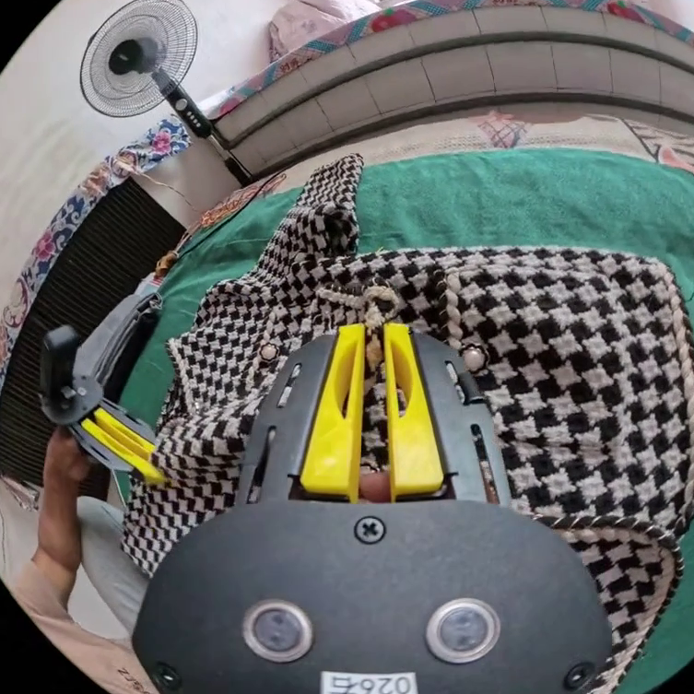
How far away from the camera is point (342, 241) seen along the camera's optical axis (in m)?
0.35

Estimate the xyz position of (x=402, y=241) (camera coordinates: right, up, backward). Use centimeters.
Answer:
(7.5, 14.8, -33.8)

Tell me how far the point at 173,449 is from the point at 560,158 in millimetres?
677

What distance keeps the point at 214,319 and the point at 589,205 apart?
23.53 inches

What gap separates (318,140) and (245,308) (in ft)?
3.97

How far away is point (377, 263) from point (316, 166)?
625 mm

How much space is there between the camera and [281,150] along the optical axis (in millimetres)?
1201

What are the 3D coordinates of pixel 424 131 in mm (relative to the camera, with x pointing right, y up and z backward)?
(184, 557, -509)

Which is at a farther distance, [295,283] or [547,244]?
[295,283]

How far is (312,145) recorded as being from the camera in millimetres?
1129

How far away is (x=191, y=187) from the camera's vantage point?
3.825 ft

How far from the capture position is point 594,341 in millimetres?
140

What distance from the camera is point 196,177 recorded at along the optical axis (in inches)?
46.39

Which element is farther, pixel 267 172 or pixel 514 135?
pixel 267 172

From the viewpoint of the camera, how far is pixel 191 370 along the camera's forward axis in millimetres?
404

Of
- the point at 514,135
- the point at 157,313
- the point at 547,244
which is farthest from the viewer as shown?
the point at 157,313

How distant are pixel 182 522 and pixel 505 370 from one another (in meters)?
0.44

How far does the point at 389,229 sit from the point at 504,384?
10.86 inches

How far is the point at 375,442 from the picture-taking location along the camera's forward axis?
0.22 m

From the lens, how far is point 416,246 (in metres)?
0.32

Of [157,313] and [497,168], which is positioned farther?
[157,313]

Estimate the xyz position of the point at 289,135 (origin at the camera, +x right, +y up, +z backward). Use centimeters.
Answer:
(-34.3, 111.1, -110.4)

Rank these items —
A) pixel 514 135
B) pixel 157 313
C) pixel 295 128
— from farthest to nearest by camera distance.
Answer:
1. pixel 295 128
2. pixel 157 313
3. pixel 514 135
